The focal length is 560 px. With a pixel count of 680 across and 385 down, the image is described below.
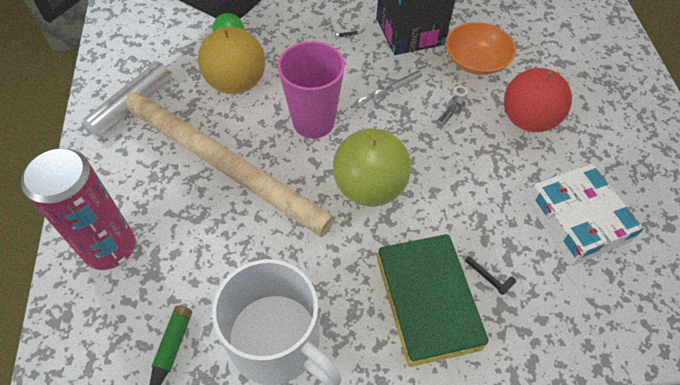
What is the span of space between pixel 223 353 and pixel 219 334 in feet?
0.260

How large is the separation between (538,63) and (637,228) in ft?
0.840

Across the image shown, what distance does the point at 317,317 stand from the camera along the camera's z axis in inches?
17.60

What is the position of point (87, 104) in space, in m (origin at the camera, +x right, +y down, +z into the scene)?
(-0.298, -0.103, 0.659)

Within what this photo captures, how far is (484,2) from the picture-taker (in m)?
0.765

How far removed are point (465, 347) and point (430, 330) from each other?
0.109 feet

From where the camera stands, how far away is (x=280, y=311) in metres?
0.522

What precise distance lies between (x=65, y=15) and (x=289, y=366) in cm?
182.1

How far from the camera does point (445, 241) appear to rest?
540 mm

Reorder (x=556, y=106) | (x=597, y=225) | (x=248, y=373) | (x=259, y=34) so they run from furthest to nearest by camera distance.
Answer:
(x=259, y=34), (x=556, y=106), (x=597, y=225), (x=248, y=373)

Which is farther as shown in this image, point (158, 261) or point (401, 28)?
point (401, 28)

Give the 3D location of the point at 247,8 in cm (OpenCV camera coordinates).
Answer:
(-12.3, -24.3, 73.9)

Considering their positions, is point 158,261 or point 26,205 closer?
point 158,261

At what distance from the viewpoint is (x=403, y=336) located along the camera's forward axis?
491 millimetres

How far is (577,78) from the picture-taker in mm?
691

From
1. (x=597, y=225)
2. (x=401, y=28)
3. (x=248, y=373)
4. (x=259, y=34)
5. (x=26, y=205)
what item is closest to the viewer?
(x=248, y=373)

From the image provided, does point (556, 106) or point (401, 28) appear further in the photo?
point (401, 28)

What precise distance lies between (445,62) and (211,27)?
0.307 m

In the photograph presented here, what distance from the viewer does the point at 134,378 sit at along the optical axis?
0.492 metres

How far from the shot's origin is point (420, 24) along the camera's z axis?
0.675 meters

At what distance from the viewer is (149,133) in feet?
2.089

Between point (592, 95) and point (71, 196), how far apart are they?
580 millimetres

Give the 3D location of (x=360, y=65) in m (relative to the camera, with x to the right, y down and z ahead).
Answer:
(0.026, -0.159, 0.698)
